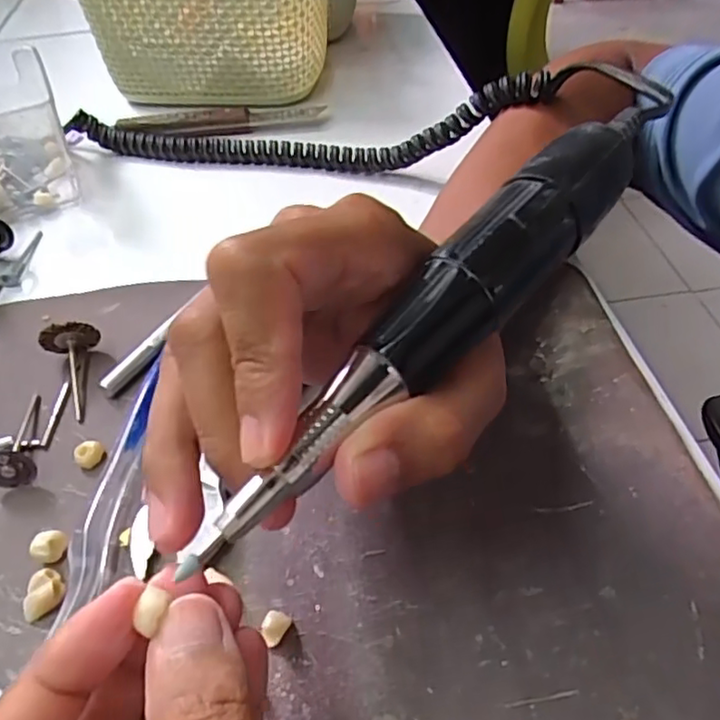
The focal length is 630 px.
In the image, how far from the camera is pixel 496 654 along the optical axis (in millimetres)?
184

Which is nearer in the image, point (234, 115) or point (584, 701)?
point (584, 701)

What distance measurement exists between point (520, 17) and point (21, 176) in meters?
1.045

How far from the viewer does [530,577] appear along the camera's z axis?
19.9 cm

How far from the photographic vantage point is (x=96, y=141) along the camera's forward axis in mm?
406

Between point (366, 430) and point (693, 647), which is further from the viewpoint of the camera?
point (693, 647)

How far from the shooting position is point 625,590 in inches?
7.69

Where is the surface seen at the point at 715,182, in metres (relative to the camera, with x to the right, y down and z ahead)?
(0.173, -0.087, 0.305)

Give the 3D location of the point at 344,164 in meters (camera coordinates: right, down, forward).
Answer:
(-0.010, -0.119, 0.381)

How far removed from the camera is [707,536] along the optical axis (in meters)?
0.205

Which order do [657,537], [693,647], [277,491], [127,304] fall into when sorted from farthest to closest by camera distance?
[127,304], [657,537], [693,647], [277,491]

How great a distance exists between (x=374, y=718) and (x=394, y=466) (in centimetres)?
8.2

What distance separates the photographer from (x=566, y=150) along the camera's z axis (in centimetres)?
17.8

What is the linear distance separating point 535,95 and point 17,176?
30.3cm

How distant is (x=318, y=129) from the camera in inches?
16.77

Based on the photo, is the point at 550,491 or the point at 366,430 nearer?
the point at 366,430

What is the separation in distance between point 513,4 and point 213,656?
1265mm

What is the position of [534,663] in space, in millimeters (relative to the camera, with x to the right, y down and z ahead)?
(51, 88, 181)

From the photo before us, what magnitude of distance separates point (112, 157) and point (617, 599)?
0.385 metres

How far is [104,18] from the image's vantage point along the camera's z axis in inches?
16.12

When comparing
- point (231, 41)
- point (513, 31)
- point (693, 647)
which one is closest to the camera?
point (693, 647)

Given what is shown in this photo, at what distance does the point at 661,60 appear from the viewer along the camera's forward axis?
33.1 cm

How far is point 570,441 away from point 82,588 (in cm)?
17.6
